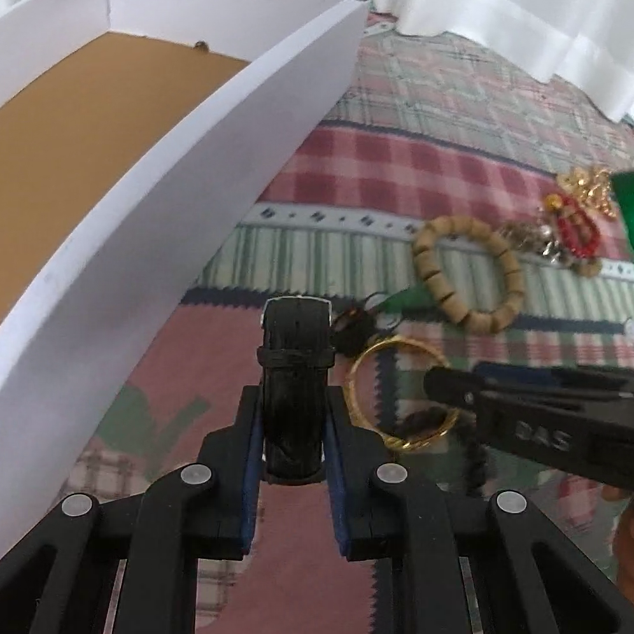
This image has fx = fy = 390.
**Could a parallel gripper set to 40 millimetres close around the black leather-strapped wristwatch? Answer yes or no.**
yes

